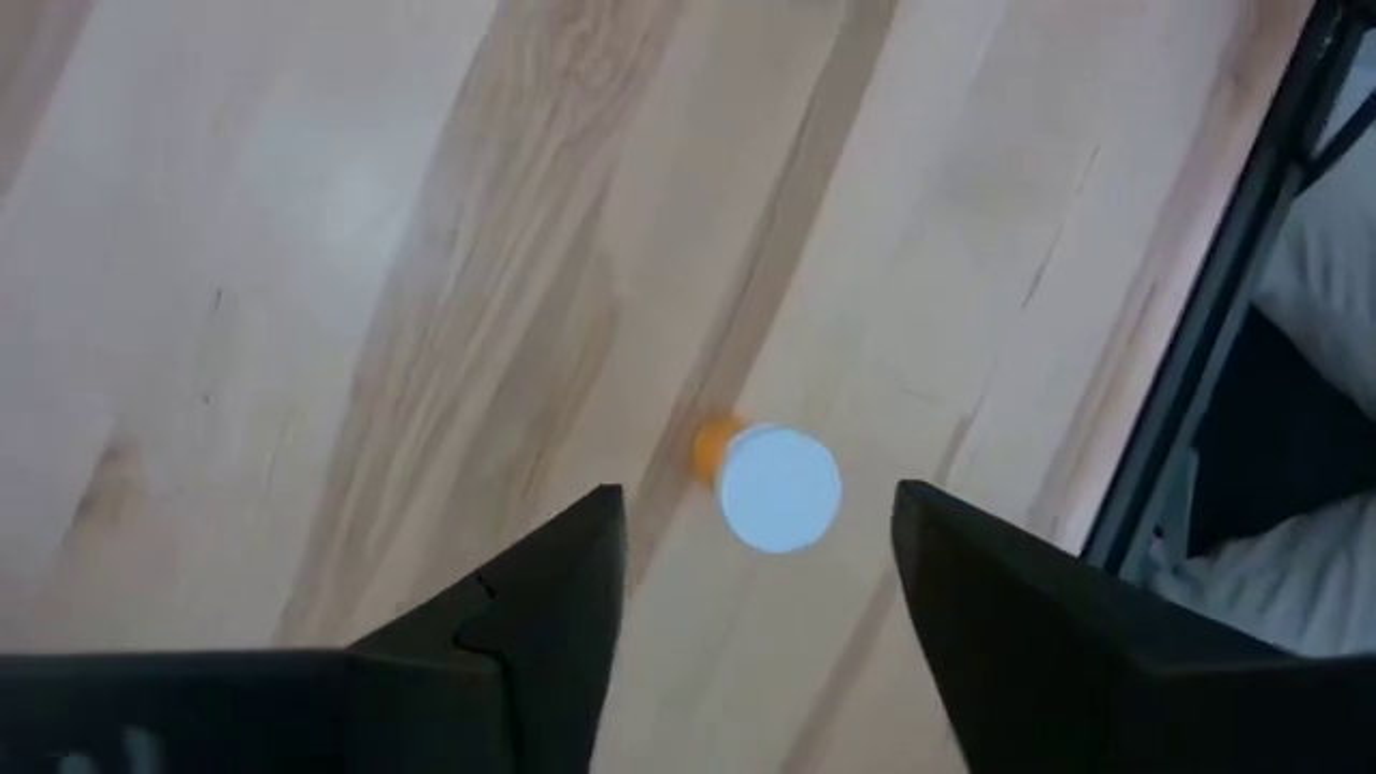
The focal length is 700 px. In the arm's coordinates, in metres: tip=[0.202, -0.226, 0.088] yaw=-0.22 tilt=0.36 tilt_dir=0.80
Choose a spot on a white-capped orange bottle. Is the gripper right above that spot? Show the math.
White-capped orange bottle: pixel (768, 484)
Where the gripper would land: (706, 474)
Offset right in the picture ≈ 0.014 m
Offset up in the picture ≈ -0.001 m
Picture right, in the arm's axes = (cos(yaw), sin(yaw)) = (cos(-0.22), sin(-0.22)) = (0.976, -0.218)
Picture up, in the arm's axes = (-sin(yaw), cos(yaw)) = (0.218, 0.976)
Move = offset right × picture right + offset up × picture up = 0.014 × (0.976, -0.218) + (-0.001) × (0.218, 0.976) = (0.013, -0.004) m
New position = tip + move = (0.202, -0.226) + (0.013, -0.004) = (0.215, -0.230) m
Length of the move = √(0.013² + (-0.004)²) = 0.014 m
Lined up (within 0.02 m)? 0.014 < 0.02, so yes
